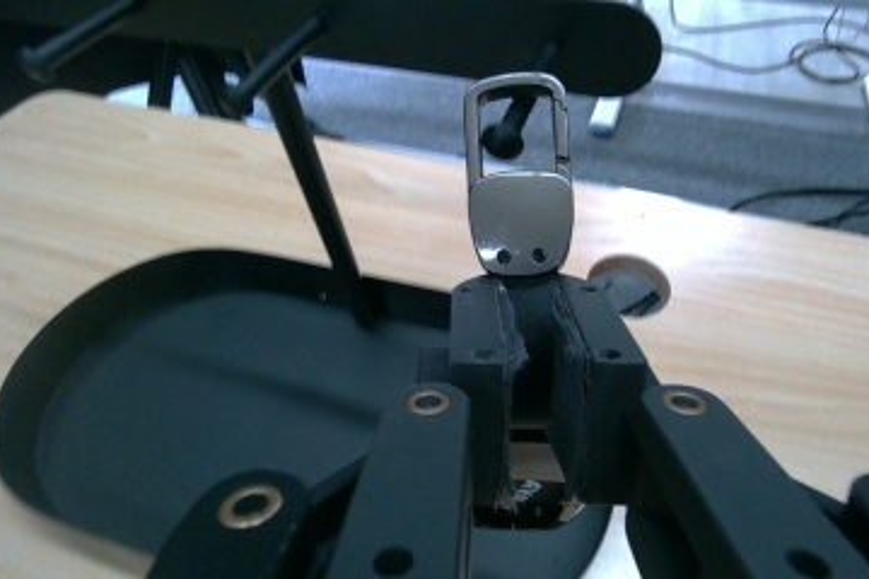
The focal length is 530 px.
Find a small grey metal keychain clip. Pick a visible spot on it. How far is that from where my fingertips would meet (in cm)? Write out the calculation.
Where the fingertips would meet: pixel (521, 319), depth ≈ 11.2 cm
Small grey metal keychain clip: pixel (520, 199), depth ≈ 11.3 cm
Forward = object depth - fingertip depth = 11.3 - 11.2 = 0.1 cm
Right of the fingertips ≈ 0.0 cm
Down from the fingertips ≈ -2.6 cm
Total distance = √(forward² + right² + down²) = √(0.1² + 0.0² + (-2.6)²) = 2.6 cm
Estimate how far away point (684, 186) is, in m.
1.33
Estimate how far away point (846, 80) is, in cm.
160.5
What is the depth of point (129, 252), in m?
0.35
